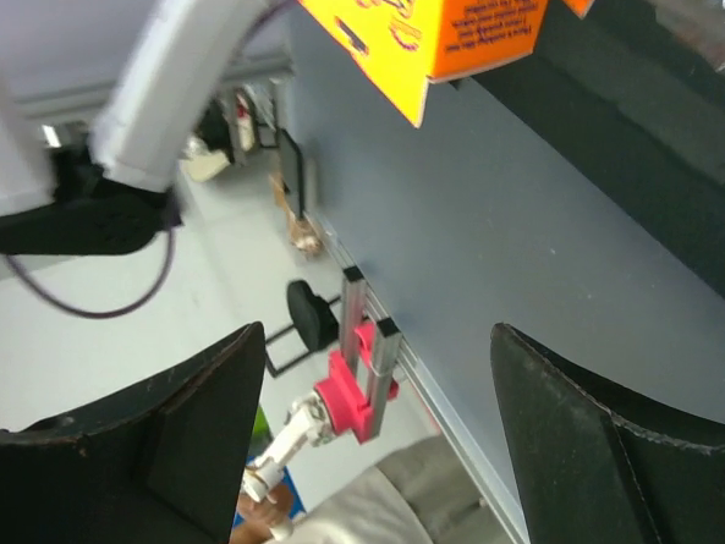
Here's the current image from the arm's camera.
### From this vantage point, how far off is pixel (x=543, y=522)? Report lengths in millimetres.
103 mm

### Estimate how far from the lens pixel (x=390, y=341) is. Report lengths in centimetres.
70.9 cm

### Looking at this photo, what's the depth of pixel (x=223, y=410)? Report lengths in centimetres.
11.2 cm

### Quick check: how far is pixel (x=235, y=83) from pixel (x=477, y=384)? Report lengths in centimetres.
53.8 cm

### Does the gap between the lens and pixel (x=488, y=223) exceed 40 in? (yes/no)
no

